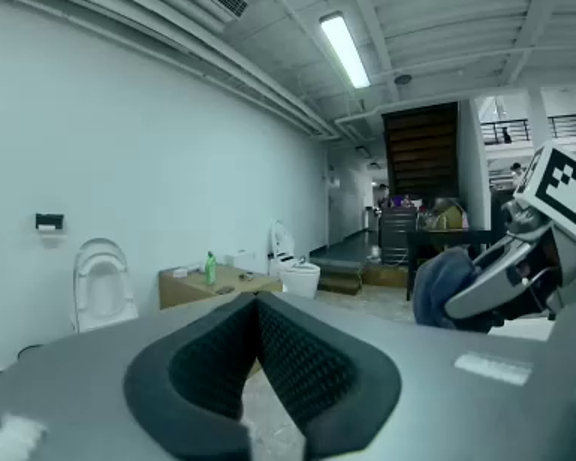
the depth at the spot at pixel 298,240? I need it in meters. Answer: 3.67 metres
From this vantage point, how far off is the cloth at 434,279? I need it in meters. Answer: 0.21 metres
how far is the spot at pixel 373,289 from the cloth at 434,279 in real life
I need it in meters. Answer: 3.30 metres
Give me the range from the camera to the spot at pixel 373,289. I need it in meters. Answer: 3.22 metres
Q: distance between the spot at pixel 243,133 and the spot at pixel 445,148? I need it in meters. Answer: 3.71 metres
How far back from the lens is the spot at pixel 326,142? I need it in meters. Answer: 4.72 metres
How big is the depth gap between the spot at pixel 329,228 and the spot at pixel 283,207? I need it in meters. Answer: 1.65 metres
